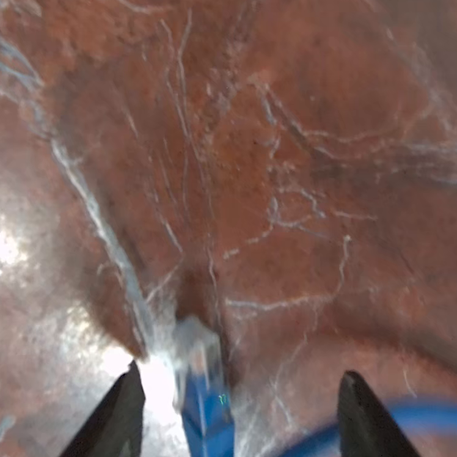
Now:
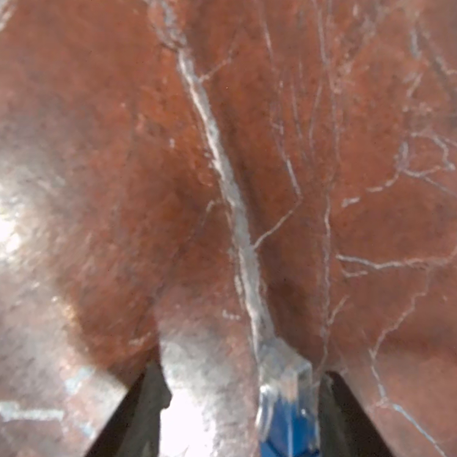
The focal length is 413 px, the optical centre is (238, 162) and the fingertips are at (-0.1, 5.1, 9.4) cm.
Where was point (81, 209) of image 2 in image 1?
out of view
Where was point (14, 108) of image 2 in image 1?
out of view
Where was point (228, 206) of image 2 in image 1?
[117, 268]
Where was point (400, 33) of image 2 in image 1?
[254, 104]
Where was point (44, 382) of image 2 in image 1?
out of view
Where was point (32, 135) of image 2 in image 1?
out of view
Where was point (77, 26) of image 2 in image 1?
out of view
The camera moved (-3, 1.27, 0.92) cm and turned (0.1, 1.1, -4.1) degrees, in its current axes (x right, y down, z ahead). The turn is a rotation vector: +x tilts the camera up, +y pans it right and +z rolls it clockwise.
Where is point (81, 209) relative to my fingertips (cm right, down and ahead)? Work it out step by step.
Match in image 1: out of view, so can't triangulate
Depth by eye ≈ 8.4 cm
Right of the camera = (x − centre x) × depth / focal length = (81 − 238) × 8.4 / 413 = -3.2 cm
Down from the camera = (y − centre y) × depth / focal length = (209 − 162) × 8.4 / 413 = 1.0 cm
Offset = (right, down, depth) − fingertips = (-3.2, 1.0, 8.4) − (-0.1, 5.1, 9.4) = (-3.1, -4.1, -1.0) cm
Is that point where the fingertips would close? no
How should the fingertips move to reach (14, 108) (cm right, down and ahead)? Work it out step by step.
Match in image 1: out of view, so can't triangulate
Depth by eye ≈ 7.7 cm
Right of the camera = (x − centre x) × depth / focal length = (14 − 238) × 7.7 / 413 = -4.2 cm
Down from the camera = (y − centre y) × depth / focal length = (108 − 162) × 7.7 / 413 = -1.0 cm
Offset = (right, down, depth) − fingertips = (-4.2, -1.0, 7.7) − (-0.1, 5.1, 9.4) = (-4.1, -6.1, -1.7) cm
Is that point where the fingertips would close? no
